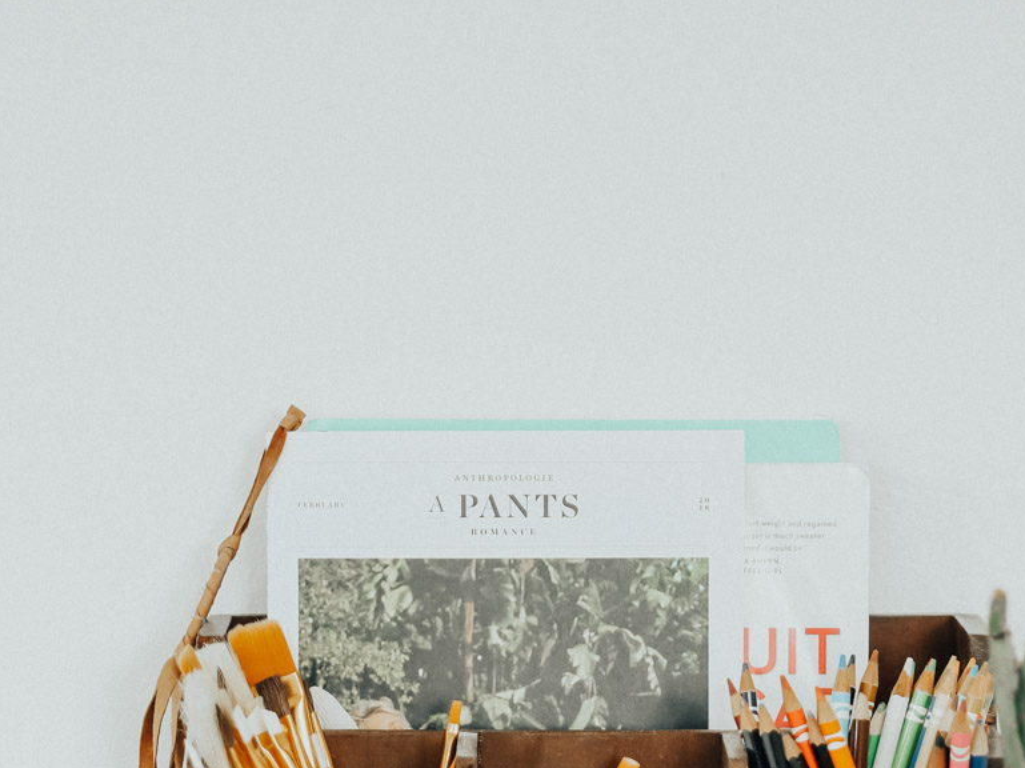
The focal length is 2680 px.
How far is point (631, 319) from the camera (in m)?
1.246
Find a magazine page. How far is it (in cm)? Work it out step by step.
Pixel: (517, 575)
Opposite edges: (268, 555), (737, 590)
Size in the image = √((737 − 268)² + (590 − 555)²) = 470 px
True size ≈ 21.4 cm
Depth = focal length × true size ÷ size in the image = 2680 × 21.4 ÷ 470 = 122.0 cm
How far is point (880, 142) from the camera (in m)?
1.240
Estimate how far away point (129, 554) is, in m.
1.251
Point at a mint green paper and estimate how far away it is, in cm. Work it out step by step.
Pixel: (752, 435)
Opposite edges: (311, 422), (839, 446)
Size in the image = √((839 − 311)² + (446 − 422)²) = 529 px
True size ≈ 24.3 cm
Depth = focal length × true size ÷ size in the image = 2680 × 24.3 ÷ 529 = 123.1 cm
